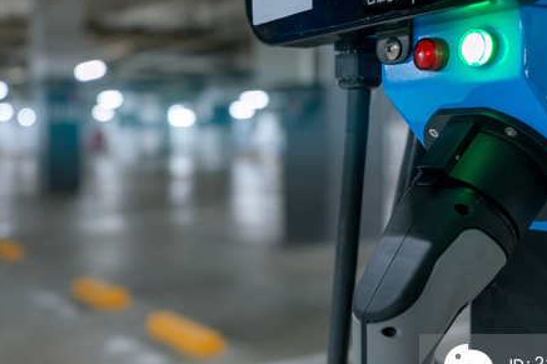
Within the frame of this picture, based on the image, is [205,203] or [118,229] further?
[205,203]

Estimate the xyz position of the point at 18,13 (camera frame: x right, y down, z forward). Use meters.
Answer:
(-5.77, -3.83, 16.04)

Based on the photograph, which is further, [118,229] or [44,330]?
[118,229]

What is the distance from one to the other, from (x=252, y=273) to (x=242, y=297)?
0.90 meters

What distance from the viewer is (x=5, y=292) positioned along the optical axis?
5.73 meters

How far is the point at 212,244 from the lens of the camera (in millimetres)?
8193

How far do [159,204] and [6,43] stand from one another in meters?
9.88

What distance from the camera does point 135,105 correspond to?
107 feet

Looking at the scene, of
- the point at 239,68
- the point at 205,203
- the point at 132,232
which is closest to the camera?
the point at 132,232

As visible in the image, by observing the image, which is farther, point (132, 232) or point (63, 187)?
point (63, 187)

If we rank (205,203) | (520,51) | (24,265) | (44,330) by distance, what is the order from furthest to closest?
(205,203) → (24,265) → (44,330) → (520,51)

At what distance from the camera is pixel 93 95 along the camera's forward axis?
28838 millimetres

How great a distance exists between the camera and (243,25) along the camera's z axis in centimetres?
1501

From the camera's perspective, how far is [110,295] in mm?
5281

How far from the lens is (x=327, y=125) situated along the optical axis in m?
7.77

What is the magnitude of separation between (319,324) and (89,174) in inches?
681

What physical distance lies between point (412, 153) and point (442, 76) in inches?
7.5

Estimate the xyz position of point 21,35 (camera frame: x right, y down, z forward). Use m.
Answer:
(-5.97, -3.48, 16.82)

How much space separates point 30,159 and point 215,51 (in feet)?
44.3

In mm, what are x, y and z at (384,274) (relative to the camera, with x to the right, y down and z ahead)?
(96, 81, 638)

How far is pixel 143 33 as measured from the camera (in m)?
16.5

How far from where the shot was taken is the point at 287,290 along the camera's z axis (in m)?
5.82

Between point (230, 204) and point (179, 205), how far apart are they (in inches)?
34.6
